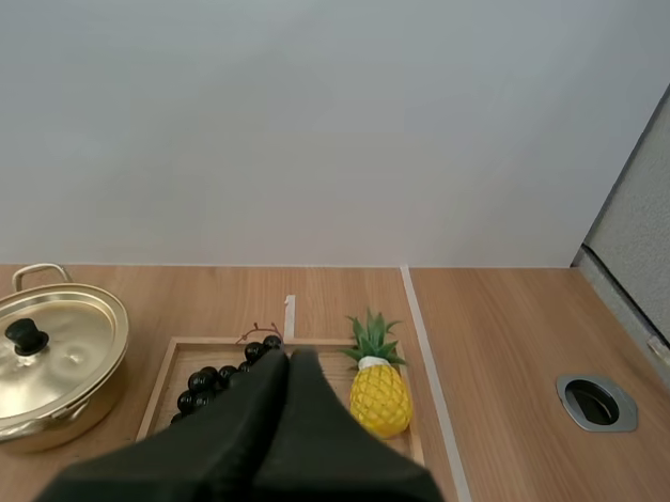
Prompt: Compare the depth of pixel 268,98 and pixel 229,225; which is closer to the camera?
a: pixel 229,225 b: pixel 268,98
Response: b: pixel 268,98

Prompt: how far away is pixel 208,116 from the camera in this shot
a: 33.1 inches b: 61.7 inches c: 17.8 inches
Response: c: 17.8 inches

Prompt: Depth check: which is nearer the camera, pixel 579,437 or pixel 181,328?
a: pixel 579,437 b: pixel 181,328
Response: a: pixel 579,437

